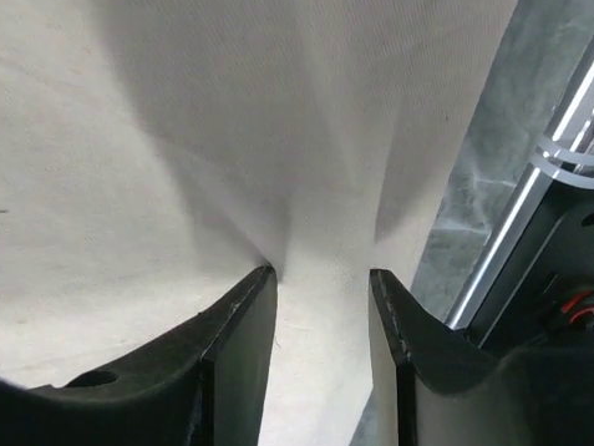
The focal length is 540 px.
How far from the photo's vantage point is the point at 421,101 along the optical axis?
0.127 m

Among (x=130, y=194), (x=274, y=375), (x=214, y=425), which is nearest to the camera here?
(x=214, y=425)

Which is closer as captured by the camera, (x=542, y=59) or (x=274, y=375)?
(x=542, y=59)

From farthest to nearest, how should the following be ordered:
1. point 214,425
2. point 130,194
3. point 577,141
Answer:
point 577,141 → point 130,194 → point 214,425

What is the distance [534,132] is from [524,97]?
0.016 meters

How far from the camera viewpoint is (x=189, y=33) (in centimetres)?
9.8

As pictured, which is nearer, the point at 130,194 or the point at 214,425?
the point at 214,425

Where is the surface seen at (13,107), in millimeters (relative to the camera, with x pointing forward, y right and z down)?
(98, -49, -20)

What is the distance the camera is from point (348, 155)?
0.131 m

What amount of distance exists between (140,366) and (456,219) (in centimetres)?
11.7

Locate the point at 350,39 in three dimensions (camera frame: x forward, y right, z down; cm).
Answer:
(10.9, 1.1, -3.7)

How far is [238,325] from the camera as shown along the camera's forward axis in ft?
0.330

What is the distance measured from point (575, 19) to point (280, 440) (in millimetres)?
195

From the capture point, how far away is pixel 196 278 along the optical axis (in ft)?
0.477

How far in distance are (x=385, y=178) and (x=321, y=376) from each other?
97 mm

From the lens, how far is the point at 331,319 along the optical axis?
0.180m

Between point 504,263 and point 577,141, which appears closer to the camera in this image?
point 577,141

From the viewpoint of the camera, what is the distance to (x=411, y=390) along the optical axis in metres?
0.066

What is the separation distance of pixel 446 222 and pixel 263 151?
0.240 feet

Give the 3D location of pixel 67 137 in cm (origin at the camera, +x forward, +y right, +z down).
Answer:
(10.5, -4.3, -1.6)

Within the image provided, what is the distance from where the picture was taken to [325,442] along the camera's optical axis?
255 mm

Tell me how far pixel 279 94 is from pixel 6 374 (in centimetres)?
10.3

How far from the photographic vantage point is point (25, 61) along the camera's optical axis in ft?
0.305
